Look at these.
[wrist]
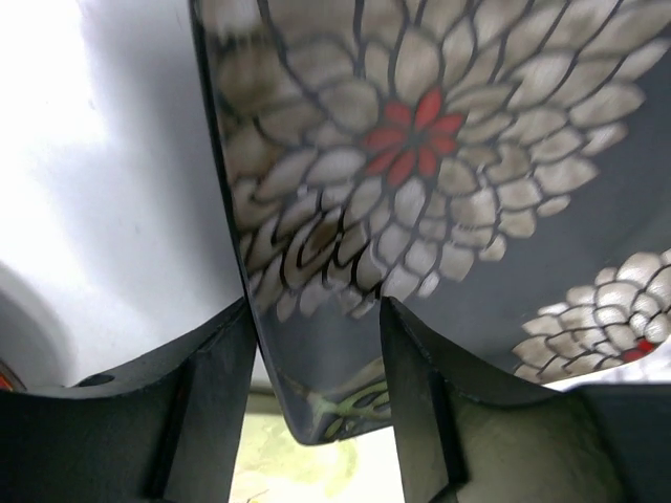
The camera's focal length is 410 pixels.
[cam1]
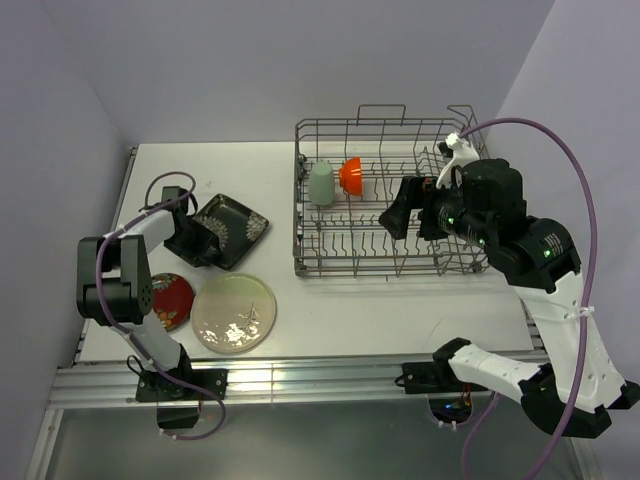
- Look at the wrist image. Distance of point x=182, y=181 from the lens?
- Approx. 4.4 inches
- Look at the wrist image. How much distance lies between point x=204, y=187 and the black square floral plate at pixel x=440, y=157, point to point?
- Approx. 2.6 inches
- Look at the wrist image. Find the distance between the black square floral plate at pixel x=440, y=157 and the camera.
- Approx. 4.5 inches
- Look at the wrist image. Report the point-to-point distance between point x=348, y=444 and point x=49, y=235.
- Approx. 7.8 inches
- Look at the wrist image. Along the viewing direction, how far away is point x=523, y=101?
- Approx. 4.3 inches
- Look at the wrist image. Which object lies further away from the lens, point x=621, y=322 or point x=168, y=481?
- Point x=621, y=322
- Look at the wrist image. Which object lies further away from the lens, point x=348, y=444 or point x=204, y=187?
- Point x=348, y=444
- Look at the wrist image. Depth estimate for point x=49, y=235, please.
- Approx. 4.4 inches
